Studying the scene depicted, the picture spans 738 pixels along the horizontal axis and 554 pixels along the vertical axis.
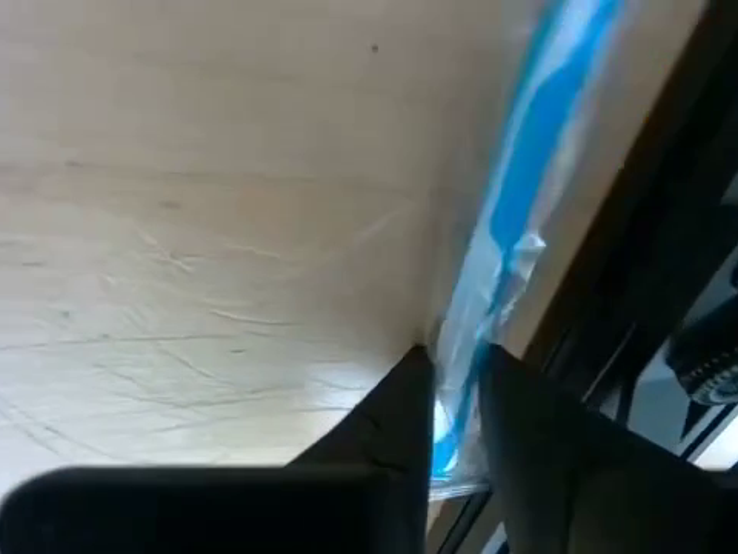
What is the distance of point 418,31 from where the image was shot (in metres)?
0.061

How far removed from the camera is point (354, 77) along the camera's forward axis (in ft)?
0.203

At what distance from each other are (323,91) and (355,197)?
0.62 inches

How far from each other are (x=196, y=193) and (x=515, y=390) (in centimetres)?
5.8

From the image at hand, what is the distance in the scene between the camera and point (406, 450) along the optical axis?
6.2 cm

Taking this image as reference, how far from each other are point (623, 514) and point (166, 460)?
3.19 inches

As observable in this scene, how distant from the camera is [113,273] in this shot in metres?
0.069

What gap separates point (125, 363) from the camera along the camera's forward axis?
7.8 cm

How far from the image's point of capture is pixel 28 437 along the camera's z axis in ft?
0.275

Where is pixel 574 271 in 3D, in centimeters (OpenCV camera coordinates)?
(4.1, -0.1, 9.7)

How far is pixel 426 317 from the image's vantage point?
92mm

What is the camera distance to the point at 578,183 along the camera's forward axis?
0.085 metres

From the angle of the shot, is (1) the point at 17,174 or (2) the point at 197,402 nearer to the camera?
(1) the point at 17,174

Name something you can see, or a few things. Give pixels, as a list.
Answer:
- blue wrapped toothbrush [518,202]

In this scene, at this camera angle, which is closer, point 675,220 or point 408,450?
point 408,450

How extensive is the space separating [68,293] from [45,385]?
18mm

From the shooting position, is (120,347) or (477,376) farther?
(477,376)

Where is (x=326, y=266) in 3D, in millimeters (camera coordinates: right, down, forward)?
(-6, -2, 78)
